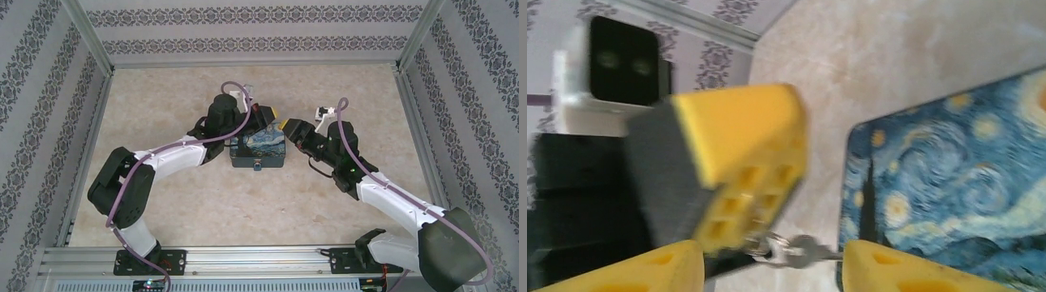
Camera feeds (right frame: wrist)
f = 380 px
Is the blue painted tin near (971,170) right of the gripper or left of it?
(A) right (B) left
A
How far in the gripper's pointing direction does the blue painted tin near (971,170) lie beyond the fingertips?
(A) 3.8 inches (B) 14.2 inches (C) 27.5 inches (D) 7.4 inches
A
